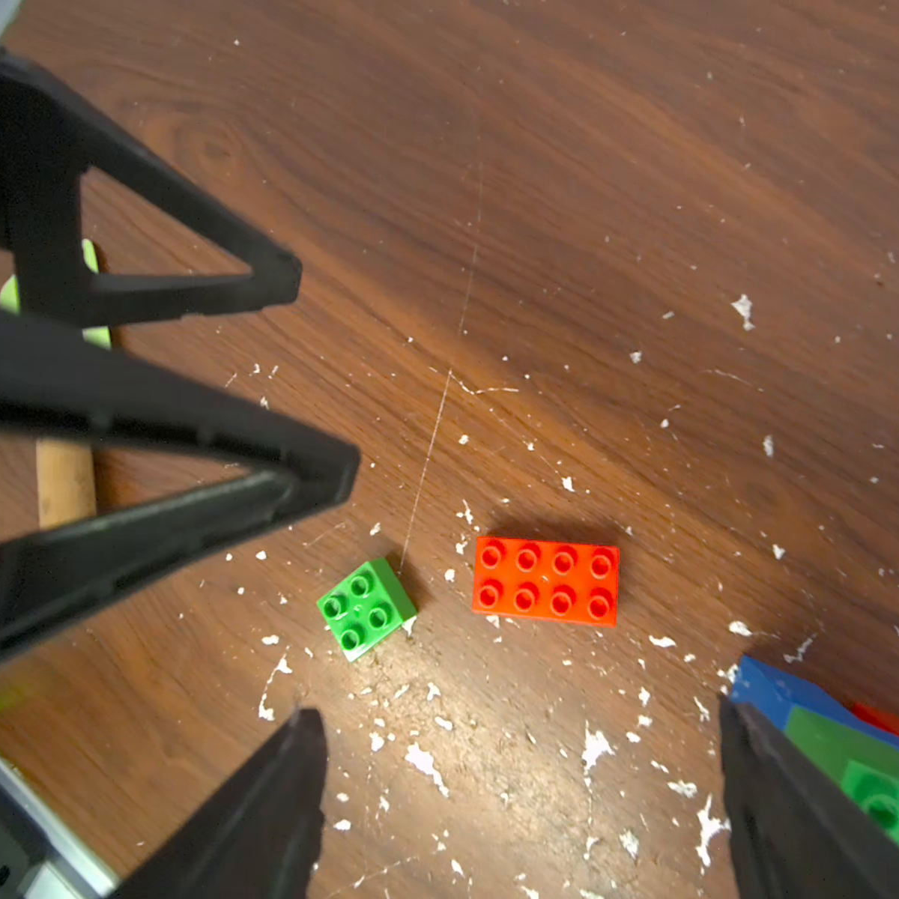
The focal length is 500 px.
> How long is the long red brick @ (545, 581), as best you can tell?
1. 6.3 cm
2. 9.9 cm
1.
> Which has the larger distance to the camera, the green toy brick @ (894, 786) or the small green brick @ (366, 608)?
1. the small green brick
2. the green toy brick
1.
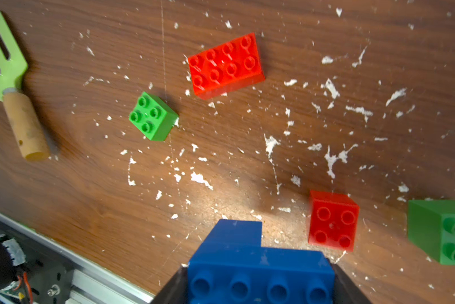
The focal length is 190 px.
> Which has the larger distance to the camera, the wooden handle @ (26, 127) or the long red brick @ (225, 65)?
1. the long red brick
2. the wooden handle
2.
